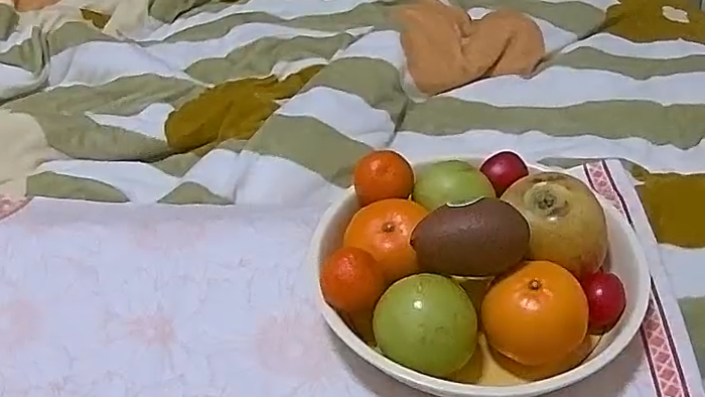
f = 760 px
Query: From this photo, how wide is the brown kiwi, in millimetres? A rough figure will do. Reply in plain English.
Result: 38 mm
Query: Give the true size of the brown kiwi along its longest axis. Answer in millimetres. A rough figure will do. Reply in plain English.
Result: Somewhere around 62 mm.
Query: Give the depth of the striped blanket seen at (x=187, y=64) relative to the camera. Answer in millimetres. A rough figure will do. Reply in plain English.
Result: Looks like 1050 mm.
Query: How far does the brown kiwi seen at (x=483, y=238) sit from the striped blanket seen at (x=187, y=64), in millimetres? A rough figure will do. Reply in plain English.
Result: Approximately 777 mm.
